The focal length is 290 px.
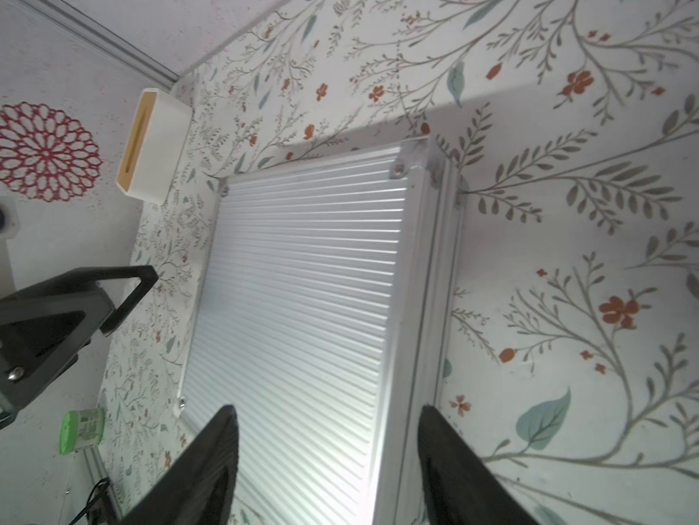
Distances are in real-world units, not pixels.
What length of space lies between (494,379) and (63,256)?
792 mm

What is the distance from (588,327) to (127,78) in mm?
873

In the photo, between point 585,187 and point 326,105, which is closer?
point 585,187

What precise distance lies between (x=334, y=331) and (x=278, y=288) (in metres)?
0.059

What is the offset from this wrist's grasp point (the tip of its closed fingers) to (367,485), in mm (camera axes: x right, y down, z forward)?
(15, 49, 46)

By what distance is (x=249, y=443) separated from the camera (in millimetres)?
197

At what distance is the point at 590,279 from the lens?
6.02 inches

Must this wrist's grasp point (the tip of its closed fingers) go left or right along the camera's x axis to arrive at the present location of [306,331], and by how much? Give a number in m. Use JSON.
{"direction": "left", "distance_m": 0.022}

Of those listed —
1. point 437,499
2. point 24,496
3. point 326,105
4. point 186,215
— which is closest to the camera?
point 437,499

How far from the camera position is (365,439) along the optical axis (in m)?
0.153

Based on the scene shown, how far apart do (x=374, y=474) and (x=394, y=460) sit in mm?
12

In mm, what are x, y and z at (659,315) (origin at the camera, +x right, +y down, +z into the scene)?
(133, 21, 138)

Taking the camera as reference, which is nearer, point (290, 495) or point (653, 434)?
point (653, 434)

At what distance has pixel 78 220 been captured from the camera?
1.903ft

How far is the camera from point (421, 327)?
15.6 cm

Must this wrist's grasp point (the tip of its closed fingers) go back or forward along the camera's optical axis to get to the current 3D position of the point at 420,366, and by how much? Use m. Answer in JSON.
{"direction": "forward", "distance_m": 0.063}

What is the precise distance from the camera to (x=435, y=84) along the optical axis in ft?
0.728

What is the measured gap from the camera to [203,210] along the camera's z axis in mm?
425

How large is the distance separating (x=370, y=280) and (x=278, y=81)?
0.994 feet

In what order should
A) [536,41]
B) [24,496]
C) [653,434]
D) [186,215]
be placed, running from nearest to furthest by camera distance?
[653,434] → [536,41] → [186,215] → [24,496]

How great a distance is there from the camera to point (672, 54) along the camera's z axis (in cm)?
14.9

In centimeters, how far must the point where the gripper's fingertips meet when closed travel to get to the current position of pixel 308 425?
8.9

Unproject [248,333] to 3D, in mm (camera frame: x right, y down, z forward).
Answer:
(-79, 51, 223)

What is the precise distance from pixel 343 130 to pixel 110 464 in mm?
647

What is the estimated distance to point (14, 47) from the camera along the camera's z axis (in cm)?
47.8

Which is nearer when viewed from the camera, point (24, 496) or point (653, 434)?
point (653, 434)

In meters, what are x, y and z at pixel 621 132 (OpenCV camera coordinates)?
(0.134, -0.060, 0.155)
